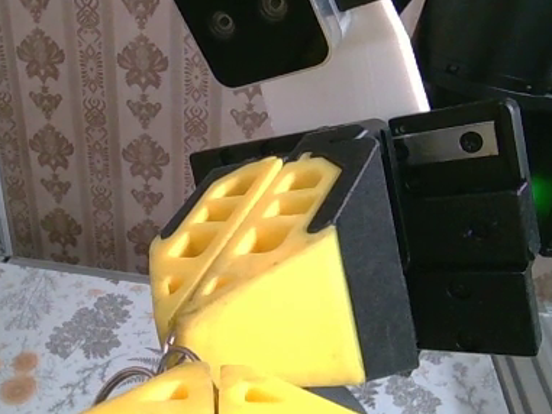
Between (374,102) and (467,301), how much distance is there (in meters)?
0.064

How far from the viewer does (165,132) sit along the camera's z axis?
748 mm

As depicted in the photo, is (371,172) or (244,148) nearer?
(371,172)

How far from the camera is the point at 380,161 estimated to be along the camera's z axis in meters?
0.142

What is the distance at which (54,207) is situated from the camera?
82.6cm

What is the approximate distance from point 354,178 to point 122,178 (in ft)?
2.301

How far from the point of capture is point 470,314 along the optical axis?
162mm

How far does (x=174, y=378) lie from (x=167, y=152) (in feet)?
2.298

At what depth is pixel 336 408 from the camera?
7.7 cm

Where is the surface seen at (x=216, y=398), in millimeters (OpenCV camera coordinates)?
(-8, 26, 78)

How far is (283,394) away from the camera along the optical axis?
81mm

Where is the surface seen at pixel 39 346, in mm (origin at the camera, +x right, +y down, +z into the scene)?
(-285, 169, 657)

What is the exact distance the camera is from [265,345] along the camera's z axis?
0.116m

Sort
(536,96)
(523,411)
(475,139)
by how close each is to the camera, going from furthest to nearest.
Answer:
(523,411)
(536,96)
(475,139)

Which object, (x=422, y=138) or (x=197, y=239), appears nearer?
(x=197, y=239)

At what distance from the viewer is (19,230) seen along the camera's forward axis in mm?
856

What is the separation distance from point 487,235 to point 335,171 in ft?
0.161

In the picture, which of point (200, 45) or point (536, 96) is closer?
point (200, 45)

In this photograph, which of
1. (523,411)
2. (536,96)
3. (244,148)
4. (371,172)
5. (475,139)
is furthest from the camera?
(523,411)

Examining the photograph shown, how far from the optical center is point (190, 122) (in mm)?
738

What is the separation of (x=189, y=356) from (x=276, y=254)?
2.7cm

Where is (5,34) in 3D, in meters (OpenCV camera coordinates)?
(-0.356, -0.228, 0.697)

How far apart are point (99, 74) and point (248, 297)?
67.1 cm
